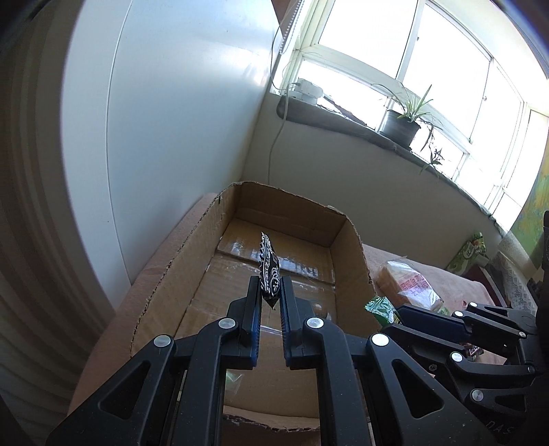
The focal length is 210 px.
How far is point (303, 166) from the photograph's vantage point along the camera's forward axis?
684 mm

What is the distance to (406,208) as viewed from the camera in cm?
71.7

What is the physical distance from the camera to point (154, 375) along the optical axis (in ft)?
0.153

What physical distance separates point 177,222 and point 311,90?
0.634m

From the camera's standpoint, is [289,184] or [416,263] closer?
[416,263]

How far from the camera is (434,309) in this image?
218 millimetres

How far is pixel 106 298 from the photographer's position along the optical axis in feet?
0.417

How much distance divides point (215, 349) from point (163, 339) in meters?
0.021

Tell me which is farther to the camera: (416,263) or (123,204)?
(416,263)

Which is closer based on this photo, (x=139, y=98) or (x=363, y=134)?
(x=139, y=98)

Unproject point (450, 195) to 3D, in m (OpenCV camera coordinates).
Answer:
(0.772, -0.138, 0.657)

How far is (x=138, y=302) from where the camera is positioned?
0.524 ft

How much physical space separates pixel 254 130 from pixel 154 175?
0.543m

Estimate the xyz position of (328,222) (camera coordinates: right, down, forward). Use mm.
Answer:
(82, -7, 291)

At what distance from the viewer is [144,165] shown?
0.155 metres

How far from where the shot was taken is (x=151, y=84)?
0.374ft

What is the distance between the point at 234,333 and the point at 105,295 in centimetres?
13.0

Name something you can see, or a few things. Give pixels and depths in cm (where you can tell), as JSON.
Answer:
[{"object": "box", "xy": [240, 274], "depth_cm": 22.5}, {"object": "black sachet", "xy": [269, 271]}]
